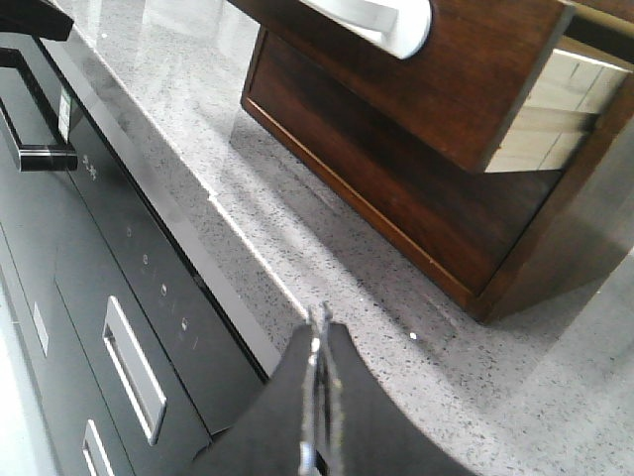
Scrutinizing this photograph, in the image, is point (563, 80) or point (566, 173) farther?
point (566, 173)

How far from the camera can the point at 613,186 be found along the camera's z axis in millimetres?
320

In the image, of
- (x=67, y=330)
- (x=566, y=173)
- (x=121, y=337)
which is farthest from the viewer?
(x=67, y=330)

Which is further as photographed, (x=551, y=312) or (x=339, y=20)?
(x=551, y=312)

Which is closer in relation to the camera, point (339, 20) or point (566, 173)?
point (339, 20)

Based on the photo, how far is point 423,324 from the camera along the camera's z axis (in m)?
0.311

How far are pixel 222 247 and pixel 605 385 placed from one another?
0.278 meters

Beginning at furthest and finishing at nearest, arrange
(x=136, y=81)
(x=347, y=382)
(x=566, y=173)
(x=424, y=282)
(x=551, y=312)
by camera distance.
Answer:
1. (x=136, y=81)
2. (x=551, y=312)
3. (x=424, y=282)
4. (x=566, y=173)
5. (x=347, y=382)

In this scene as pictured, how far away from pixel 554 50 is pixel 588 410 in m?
0.216

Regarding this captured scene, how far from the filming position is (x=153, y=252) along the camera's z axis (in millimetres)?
438

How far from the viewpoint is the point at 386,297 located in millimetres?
322

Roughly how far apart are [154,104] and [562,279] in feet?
1.269

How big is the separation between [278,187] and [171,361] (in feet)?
0.595

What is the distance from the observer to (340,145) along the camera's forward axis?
423 millimetres

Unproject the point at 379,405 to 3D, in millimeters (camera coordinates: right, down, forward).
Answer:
(10, 29, 79)

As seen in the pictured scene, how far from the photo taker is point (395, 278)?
347 millimetres

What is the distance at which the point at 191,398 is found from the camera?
405 millimetres

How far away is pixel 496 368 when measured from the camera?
0.300 metres

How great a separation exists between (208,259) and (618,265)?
409 mm

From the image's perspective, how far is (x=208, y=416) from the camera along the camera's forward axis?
38.1 cm

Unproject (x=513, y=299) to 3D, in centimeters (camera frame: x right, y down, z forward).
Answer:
(13.4, 5.0, 33.9)

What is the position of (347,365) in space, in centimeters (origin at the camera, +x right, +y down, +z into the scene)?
(0.5, 2.6, 9.1)

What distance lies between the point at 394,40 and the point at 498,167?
0.086 m
